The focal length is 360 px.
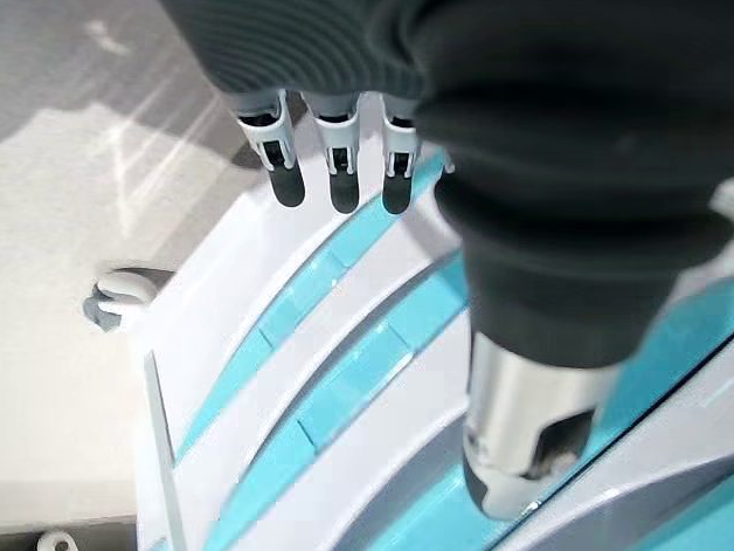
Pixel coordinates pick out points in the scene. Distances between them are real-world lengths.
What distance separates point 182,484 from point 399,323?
0.26 m

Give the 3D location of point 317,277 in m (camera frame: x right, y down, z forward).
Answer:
(-0.046, 0.002, 0.328)

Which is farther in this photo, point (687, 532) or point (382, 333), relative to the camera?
point (382, 333)

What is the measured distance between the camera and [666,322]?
0.553 feet

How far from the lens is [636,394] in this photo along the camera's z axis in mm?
162

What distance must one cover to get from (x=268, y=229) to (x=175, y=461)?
0.848 ft

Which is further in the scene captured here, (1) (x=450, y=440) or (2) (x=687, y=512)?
(1) (x=450, y=440)

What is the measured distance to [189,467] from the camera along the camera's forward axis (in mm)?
325

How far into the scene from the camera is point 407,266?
267mm

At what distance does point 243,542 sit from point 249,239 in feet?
1.01

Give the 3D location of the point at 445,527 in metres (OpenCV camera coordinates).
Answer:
(0.040, 0.129, 0.176)

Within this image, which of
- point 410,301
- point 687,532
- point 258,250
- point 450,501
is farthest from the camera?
point 258,250

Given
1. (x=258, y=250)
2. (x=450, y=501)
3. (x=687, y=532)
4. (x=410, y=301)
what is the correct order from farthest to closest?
(x=258, y=250) → (x=410, y=301) → (x=450, y=501) → (x=687, y=532)

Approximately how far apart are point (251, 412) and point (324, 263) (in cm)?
14.4

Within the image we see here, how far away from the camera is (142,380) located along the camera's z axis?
0.47 m

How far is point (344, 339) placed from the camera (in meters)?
0.27

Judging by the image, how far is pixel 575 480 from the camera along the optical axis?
161mm

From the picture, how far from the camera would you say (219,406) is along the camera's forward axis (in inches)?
13.22

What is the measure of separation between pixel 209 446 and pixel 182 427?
0.06 meters

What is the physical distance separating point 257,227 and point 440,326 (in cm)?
28.7

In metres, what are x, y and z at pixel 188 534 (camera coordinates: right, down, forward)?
(-0.151, 0.218, 0.289)

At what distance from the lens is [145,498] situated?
1.448 ft
